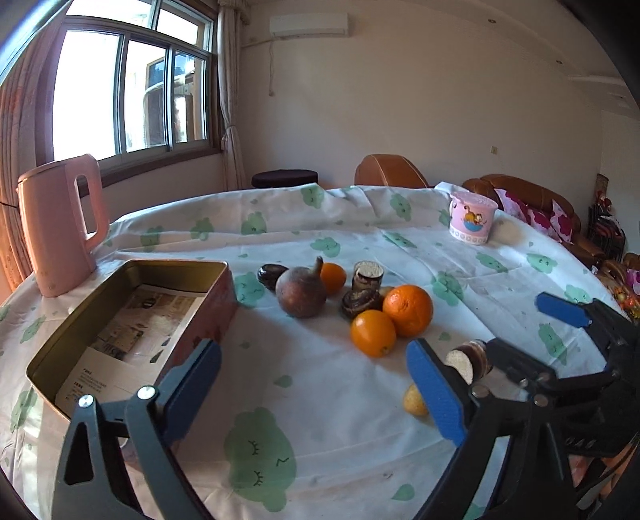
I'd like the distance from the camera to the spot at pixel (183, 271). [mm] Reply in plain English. Roughly 242 mm.
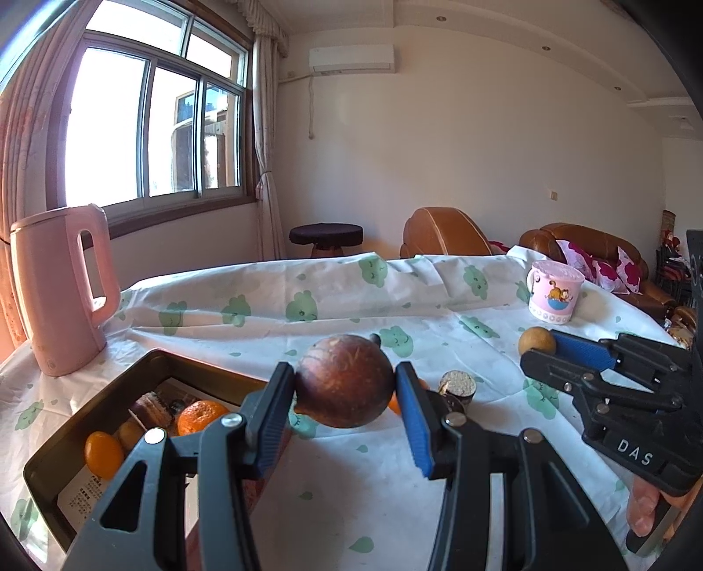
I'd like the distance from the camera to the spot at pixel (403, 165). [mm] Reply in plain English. Roughly 2151 mm.
